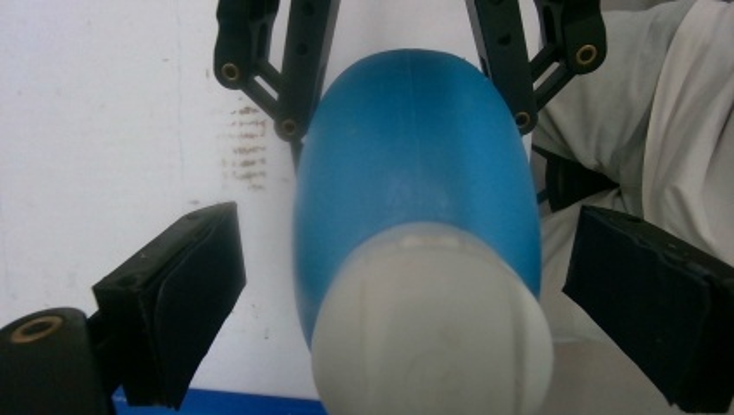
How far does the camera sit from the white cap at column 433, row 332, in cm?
approx. 4.1 centimeters

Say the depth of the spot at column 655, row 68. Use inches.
approx. 15.4 inches

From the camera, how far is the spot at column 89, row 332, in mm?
approx. 66 millimeters

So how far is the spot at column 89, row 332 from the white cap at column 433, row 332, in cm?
approx. 6.3 centimeters

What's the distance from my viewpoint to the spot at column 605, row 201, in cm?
approx. 47.1 centimeters

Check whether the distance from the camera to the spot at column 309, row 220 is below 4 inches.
yes

